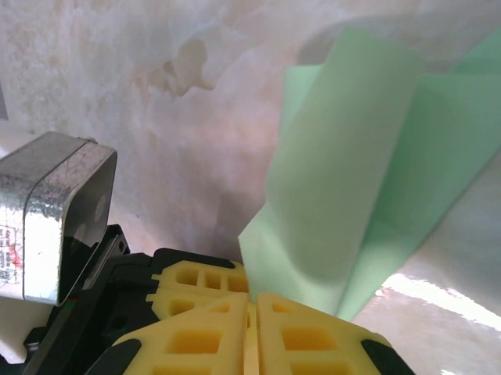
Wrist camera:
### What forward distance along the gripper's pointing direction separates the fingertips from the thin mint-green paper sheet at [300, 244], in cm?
That'd be 3.3 cm.

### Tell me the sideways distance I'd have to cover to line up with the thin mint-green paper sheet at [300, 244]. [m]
Should be 0.019 m to the right.

